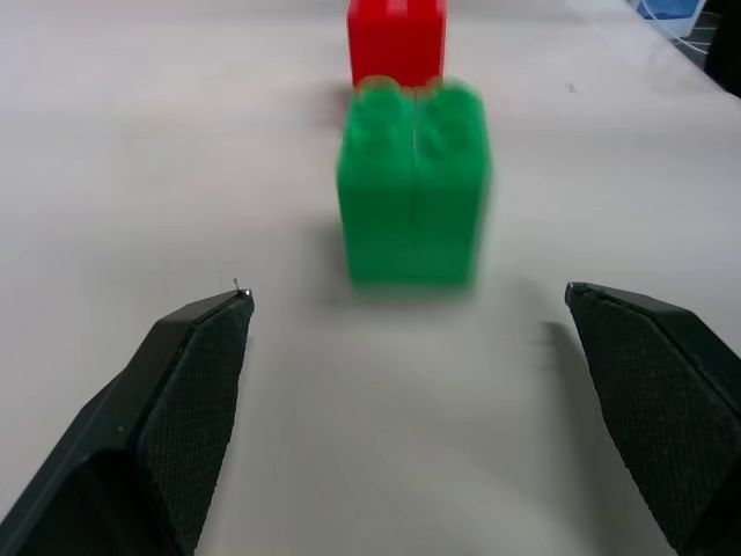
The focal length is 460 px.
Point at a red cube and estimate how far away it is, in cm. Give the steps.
Location: (397, 41)
Opposite edges: (349, 44), (444, 44)
Apparent span = 444 - 349 = 95 px
True span ≈ 3.0 cm
Depth = focal length × true span / apparent span = 460 × 3.0 / 95 = 14.5 cm
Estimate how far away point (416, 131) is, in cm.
9.6
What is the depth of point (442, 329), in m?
0.102
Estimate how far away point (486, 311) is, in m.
0.105
